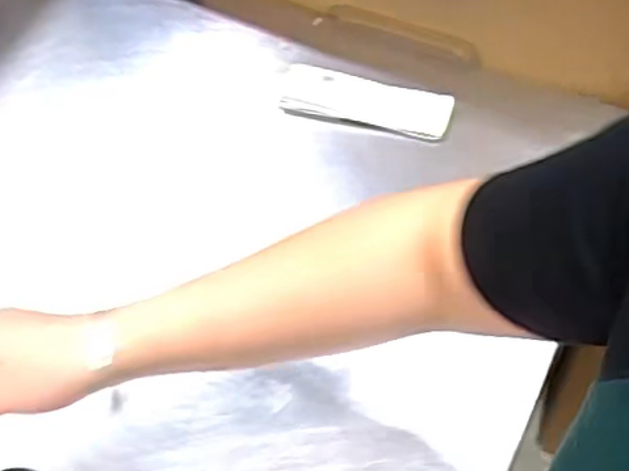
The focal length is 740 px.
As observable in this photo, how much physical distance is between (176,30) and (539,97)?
38.0 centimetres

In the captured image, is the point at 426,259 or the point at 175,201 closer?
the point at 426,259

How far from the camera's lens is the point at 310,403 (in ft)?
1.692

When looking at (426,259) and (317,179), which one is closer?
(426,259)

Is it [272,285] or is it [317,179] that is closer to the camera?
[272,285]

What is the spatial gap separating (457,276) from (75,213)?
427 millimetres

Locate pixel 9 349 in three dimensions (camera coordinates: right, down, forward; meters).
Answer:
(-0.154, 0.060, 0.400)

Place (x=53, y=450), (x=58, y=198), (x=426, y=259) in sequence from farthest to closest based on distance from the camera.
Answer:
(x=58, y=198), (x=53, y=450), (x=426, y=259)

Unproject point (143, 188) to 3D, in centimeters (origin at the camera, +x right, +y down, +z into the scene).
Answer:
(-15.5, -4.2, 72.1)

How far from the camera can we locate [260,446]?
1.642ft

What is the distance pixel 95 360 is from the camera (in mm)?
389

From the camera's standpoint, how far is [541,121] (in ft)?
2.255

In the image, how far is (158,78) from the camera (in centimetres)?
77.6

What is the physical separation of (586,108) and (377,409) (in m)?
0.371

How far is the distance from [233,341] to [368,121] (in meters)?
0.355

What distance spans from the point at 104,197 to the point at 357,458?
1.182 ft

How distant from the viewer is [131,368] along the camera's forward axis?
0.390 metres

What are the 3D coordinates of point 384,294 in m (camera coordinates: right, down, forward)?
(0.037, 0.031, 0.383)

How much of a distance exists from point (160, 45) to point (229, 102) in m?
0.119

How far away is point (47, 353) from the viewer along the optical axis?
1.305 feet

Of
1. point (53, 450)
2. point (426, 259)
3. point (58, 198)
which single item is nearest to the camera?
point (426, 259)

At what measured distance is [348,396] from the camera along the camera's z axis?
517 millimetres

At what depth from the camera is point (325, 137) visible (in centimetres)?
69.8
